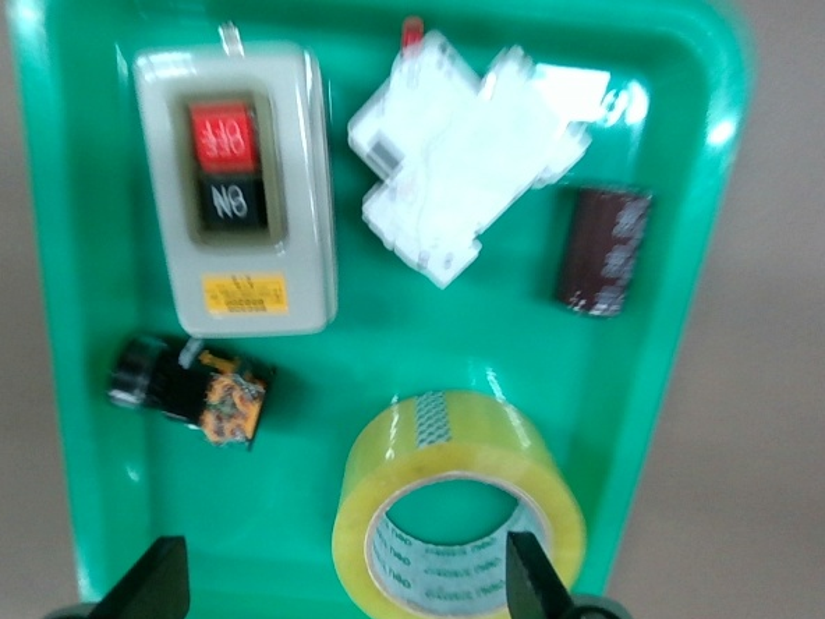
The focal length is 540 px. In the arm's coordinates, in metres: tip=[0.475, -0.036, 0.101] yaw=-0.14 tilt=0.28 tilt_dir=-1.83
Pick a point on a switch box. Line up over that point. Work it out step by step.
Switch box: pixel (233, 188)
Going straight down, the gripper lands at: (368, 390)
Offset right in the picture ≈ -0.040 m
Offset up in the picture ≈ 0.100 m
Picture right, in the arm's axes = (cos(yaw), sin(yaw)) = (cos(-0.14), sin(-0.14)) = (0.990, -0.140)
Picture up, in the arm's axes = (-sin(yaw), cos(yaw)) = (0.140, 0.990)
Move = offset right × picture right + offset up × picture up = -0.040 × (0.990, -0.140) + 0.100 × (0.140, 0.990) = (-0.026, 0.105) m
Goal = tip + move = (0.475, -0.036) + (-0.026, 0.105) = (0.449, 0.069) m
Length of the move = √((-0.026)² + 0.105²) = 0.108 m
Lined up before the move (within 0.02 m)? 0.108 ≥ 0.02, so no
